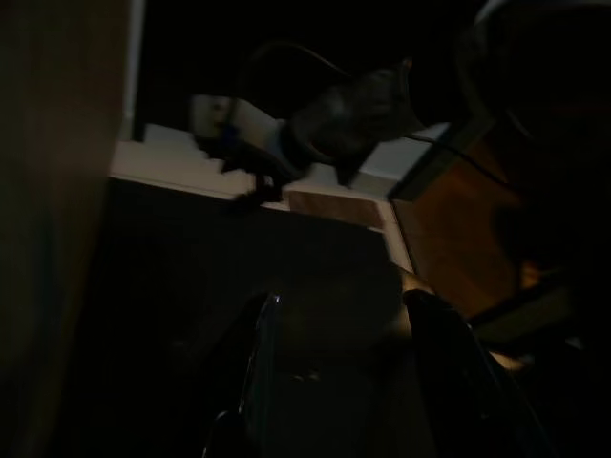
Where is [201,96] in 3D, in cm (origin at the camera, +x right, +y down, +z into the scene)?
(-10.7, -13.3, 39.8)

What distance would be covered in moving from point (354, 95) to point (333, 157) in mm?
67

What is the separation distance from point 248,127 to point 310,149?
66mm

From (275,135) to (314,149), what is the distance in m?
0.04

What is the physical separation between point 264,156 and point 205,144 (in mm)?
59

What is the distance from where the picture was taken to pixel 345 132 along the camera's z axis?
0.40 metres

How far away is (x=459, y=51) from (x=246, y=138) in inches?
8.02

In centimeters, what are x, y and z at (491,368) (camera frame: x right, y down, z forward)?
(3.7, 2.8, 7.8)

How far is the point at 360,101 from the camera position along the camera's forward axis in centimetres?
38.0

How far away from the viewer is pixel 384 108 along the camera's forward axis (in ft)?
1.21

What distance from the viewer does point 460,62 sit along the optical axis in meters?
0.32

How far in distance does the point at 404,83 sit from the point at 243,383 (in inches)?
13.23

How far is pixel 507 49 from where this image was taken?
11.16 inches

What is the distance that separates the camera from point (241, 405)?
0.234 feet

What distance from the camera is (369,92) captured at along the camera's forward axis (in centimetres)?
37.3

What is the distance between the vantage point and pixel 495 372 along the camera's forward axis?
0.08 meters

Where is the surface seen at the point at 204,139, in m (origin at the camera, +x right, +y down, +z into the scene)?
(-0.101, -0.086, 0.383)

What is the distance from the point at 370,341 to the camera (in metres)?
0.36
